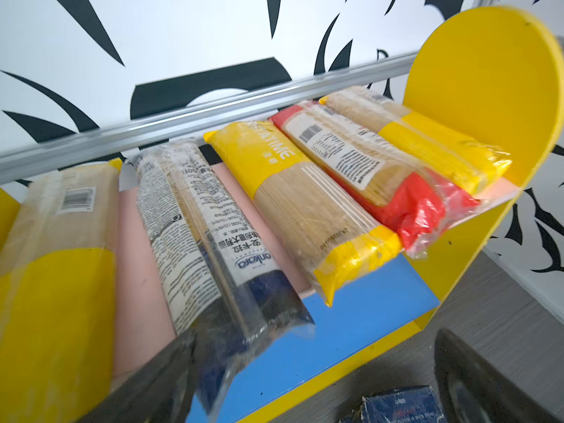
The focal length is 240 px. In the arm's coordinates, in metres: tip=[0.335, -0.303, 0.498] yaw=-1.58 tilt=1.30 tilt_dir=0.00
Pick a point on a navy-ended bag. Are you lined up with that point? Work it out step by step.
Navy-ended bag: pixel (221, 239)
Spot straight below the gripper: (316, 379)
Offset right in the image ≈ -0.073 m
Offset up in the image ≈ 0.090 m
Image right, in the arm's axes = (cos(yaw), sin(yaw)) = (cos(-1.58), sin(-1.58)) = (-0.009, -1.000)
Image up, in the arm's axes = (-sin(yaw), cos(yaw)) = (1.000, -0.009)
Move = offset right × image right + offset up × image up = -0.073 × (-0.009, -1.000) + 0.090 × (1.000, -0.009) = (0.091, 0.072) m
Goal = tip + move = (0.335, -0.303) + (0.091, 0.072) = (0.426, -0.231) m
Distance to move = √(0.091² + 0.072²) = 0.116 m
Lined up (within 0.02 m)? 0.116 ≥ 0.02, so no
